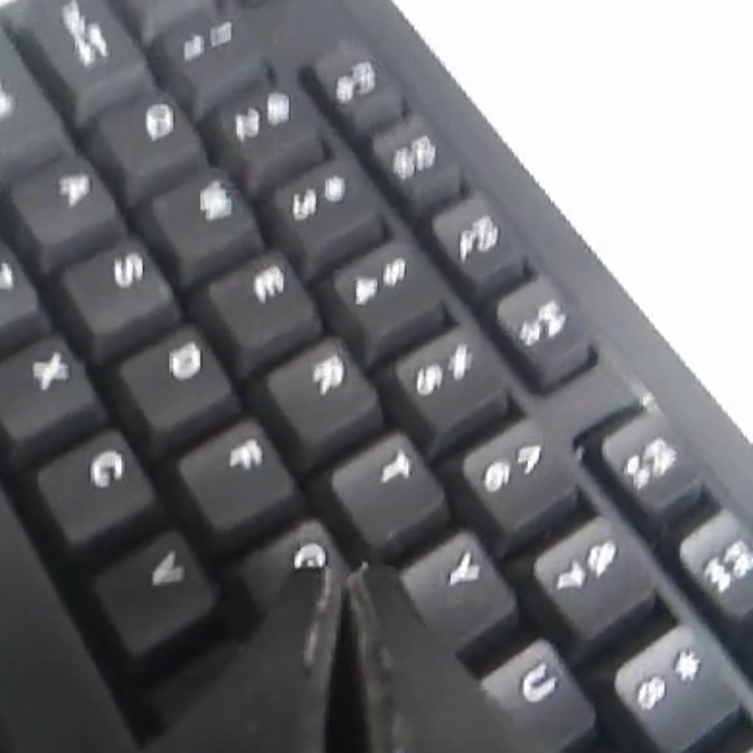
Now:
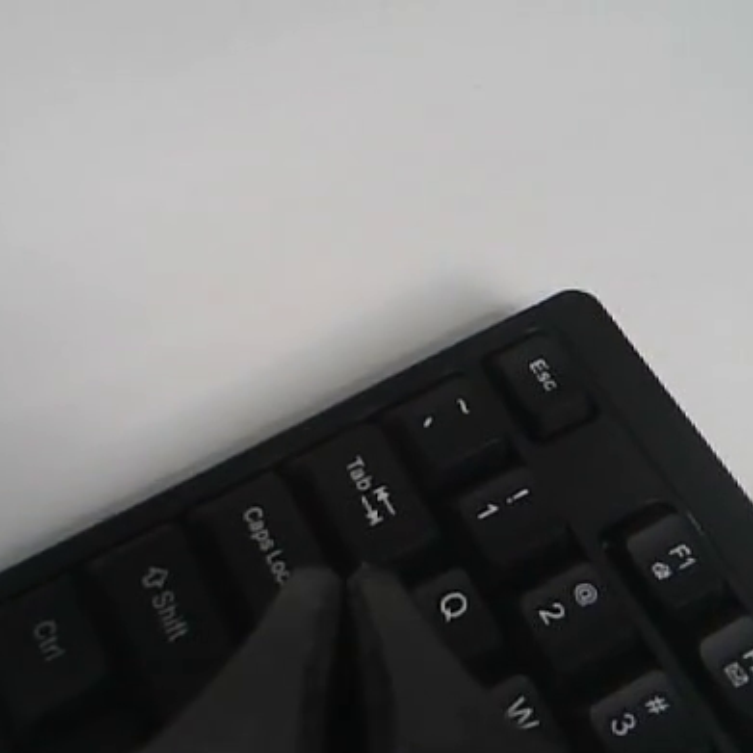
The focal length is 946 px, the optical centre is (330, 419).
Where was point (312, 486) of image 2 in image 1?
[32, 43]
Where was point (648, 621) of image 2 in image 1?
[333, 140]
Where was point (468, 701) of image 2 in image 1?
on the gripper
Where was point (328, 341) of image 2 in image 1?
out of view
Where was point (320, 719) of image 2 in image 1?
on the gripper
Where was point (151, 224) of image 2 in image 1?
out of view
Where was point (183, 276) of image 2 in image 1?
out of view
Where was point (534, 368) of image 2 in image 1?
out of view
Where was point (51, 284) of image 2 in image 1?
out of view
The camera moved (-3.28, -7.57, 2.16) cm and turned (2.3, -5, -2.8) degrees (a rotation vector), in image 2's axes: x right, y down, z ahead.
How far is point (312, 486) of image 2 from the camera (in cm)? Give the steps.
Same point in image 1: (32, 43)
Lens distortion: small
Without the rotation = (32, 43) rotated by (-2.3, 5, 2.8) degrees = (141, 83)
Parallax in y = 83 − 486 = -403 px
Pixels from centre = 83 − 419 = -336 px
Depth = (focal length × move down − pixels from centre × move ahead) / parallax = (946 × (-7.57) − (-336) × 2.16) / (-403) = (-7161.22 − (-725.76)) / (-403) = -6435.46 / (-403) = 16.0 cm
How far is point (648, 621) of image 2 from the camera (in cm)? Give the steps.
Same point in image 1: (333, 140)
Lens distortion: small
Without the rotation = (333, 140) rotated by (-2.3, 5, 2.8) degrees = (428, 182)
Parallax in y = 182 − 621 = -439 px
Pixels from centre = 182 − 419 = -237 px
Depth = (focal length × move down − pixels from centre × move ahead) / parallax = (946 × (-7.57) − (-237) × 2.16) / (-439) = (-7161.22 − (-511.92)) / (-439) = -6649.3 / (-439) = 15.1 cm
